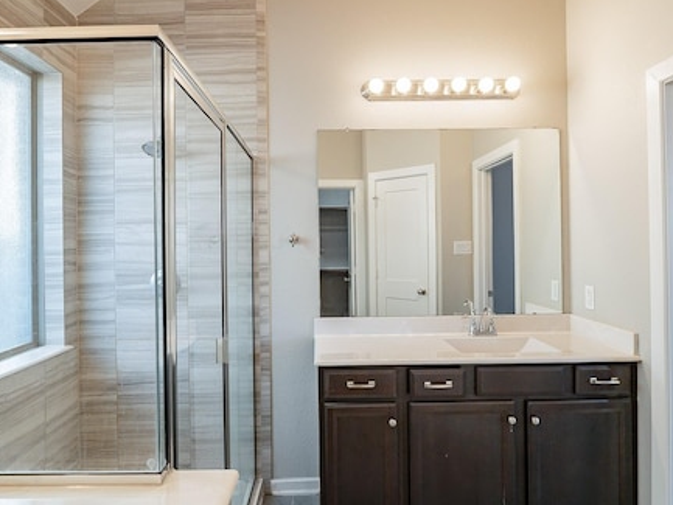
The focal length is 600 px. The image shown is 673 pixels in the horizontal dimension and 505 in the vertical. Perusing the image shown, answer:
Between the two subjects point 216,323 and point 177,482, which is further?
point 216,323

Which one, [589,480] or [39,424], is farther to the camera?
[589,480]

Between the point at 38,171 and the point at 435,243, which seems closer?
the point at 38,171

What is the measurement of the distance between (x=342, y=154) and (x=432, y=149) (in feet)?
1.59

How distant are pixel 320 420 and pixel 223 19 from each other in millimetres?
2108

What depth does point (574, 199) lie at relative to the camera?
313 centimetres

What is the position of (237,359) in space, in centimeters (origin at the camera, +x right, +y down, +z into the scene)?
(-46, 49, 277)

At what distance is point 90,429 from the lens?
7.09 feet

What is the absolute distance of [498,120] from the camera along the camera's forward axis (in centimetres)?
324

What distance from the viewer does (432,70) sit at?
10.6ft

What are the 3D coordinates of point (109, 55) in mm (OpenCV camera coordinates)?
(-646, -562, 1710)

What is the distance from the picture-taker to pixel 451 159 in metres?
3.22

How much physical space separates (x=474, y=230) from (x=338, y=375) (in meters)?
1.15

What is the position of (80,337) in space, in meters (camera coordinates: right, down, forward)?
(-1.00, 0.33, 2.35)

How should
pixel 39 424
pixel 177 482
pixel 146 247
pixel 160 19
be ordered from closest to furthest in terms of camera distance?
pixel 177 482 < pixel 146 247 < pixel 39 424 < pixel 160 19

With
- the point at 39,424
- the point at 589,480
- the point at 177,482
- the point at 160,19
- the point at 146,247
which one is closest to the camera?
the point at 177,482

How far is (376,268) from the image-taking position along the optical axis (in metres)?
3.22

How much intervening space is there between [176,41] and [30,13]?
727mm

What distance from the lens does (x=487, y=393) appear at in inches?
102

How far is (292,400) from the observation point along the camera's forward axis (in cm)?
322

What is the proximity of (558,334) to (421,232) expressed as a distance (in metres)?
0.89

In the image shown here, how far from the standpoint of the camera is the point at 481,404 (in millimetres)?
2598

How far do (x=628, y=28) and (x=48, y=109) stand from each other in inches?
94.9
